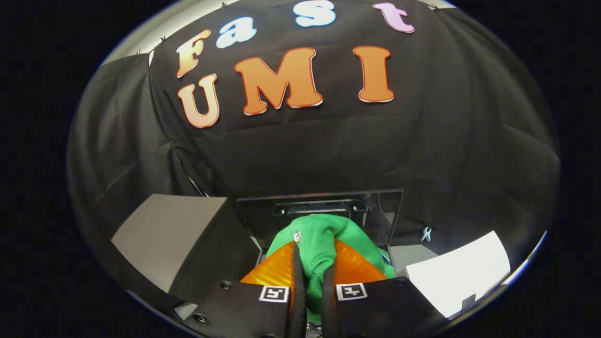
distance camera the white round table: I don't see a white round table.
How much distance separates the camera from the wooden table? I can't tell, because I don't see any wooden table.
Give a pixel on a green garment, and its distance along the optical axis in m. (316, 238), 0.117 m
Please tell me the depth of the surface at (295, 96) as seen from the camera. 0.726 m
